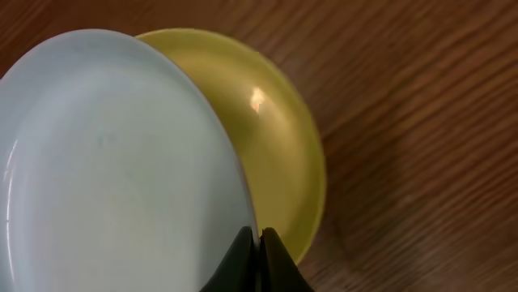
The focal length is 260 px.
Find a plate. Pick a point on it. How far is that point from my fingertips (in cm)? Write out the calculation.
Where the fingertips would meet: at (256, 241), depth ≈ 9.5 cm
Plate: at (252, 96), depth ≈ 17.9 cm
Forward = object depth - fingertip depth = 17.9 - 9.5 = 8.4 cm
Right of the fingertips ≈ -0.2 cm
Down from the fingertips ≈ -6.8 cm
Distance = √(forward² + right² + down²) = √(8.4² + (-0.2)² + (-6.8)²) = 10.8 cm
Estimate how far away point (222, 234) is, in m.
0.108
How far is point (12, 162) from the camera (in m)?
0.142
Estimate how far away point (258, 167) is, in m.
0.182
